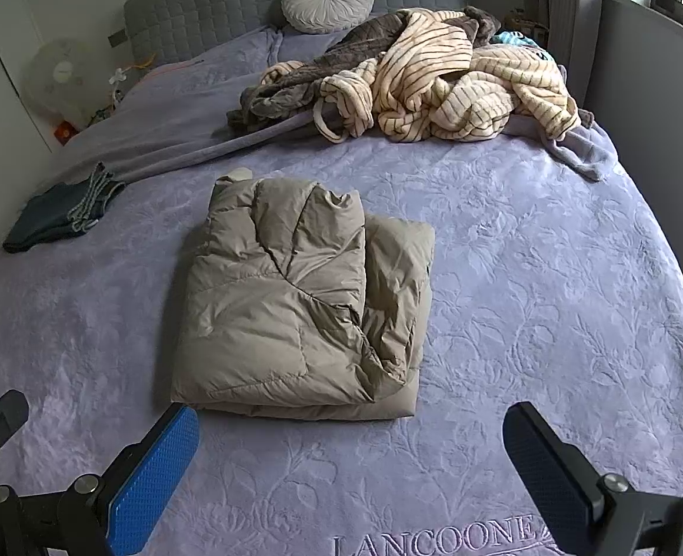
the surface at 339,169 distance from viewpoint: 675 millimetres.
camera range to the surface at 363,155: 698 millimetres.
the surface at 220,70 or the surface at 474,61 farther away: The surface at 220,70.
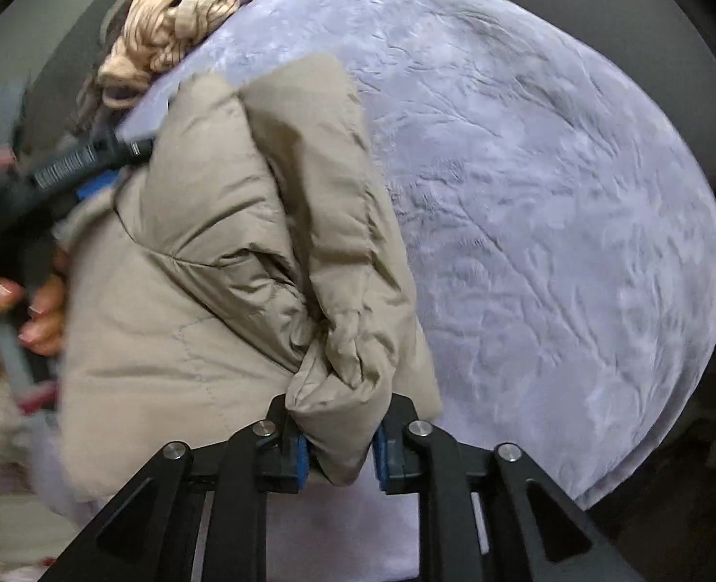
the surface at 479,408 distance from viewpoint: 129 millimetres.
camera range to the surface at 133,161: 138 millimetres.
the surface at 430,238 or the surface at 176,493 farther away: The surface at 430,238.
